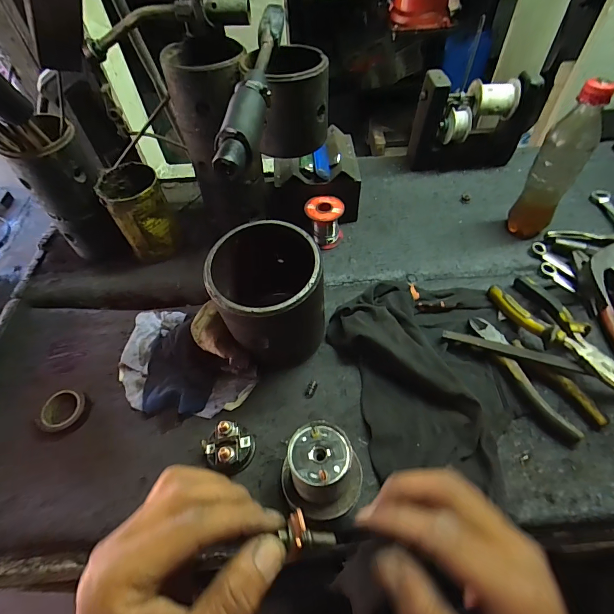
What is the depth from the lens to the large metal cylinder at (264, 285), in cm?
38.7
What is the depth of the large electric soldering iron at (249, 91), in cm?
31.2
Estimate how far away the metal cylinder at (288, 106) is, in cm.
37.4
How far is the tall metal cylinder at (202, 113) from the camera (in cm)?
45.2
